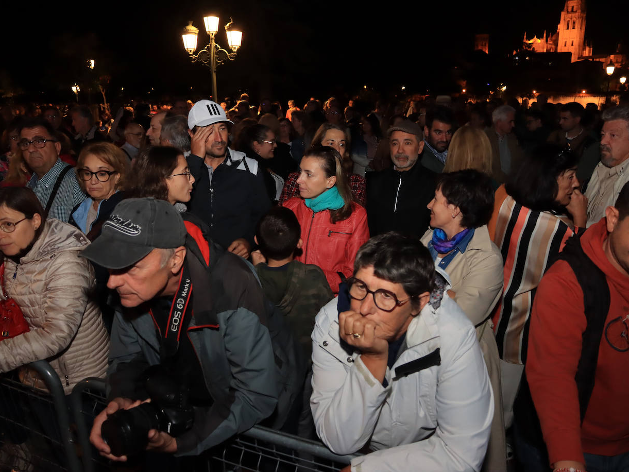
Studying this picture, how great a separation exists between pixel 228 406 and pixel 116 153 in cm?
292

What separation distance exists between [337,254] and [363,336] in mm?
2123

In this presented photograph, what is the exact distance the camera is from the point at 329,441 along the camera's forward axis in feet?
6.37

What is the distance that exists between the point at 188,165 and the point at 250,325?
267cm

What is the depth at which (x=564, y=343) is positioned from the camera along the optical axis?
2144 mm

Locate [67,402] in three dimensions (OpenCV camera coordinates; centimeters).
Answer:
(-149, 100, 277)

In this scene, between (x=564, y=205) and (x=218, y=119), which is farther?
(x=218, y=119)

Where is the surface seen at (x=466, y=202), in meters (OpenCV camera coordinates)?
(1.00, -0.22, 3.01)

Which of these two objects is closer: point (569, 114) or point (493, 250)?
point (493, 250)

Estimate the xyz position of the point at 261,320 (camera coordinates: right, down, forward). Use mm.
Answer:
(-243, 392, 2123)

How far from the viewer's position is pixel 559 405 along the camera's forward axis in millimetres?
2073

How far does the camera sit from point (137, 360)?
2.45 m

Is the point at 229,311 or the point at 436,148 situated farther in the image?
the point at 436,148

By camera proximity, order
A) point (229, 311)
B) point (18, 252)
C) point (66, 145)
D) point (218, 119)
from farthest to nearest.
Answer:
point (66, 145) > point (218, 119) > point (18, 252) > point (229, 311)

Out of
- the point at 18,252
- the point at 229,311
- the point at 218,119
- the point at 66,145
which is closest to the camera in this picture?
the point at 229,311

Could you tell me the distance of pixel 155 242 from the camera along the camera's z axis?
2010 millimetres

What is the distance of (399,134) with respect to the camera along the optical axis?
15.0 ft

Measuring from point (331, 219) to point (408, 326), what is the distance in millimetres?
2027

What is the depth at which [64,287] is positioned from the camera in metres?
2.84

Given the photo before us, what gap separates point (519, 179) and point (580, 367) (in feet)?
5.33

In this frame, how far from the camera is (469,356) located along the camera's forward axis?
1902mm

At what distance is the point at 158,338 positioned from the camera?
2.33 meters

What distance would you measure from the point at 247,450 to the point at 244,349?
57cm
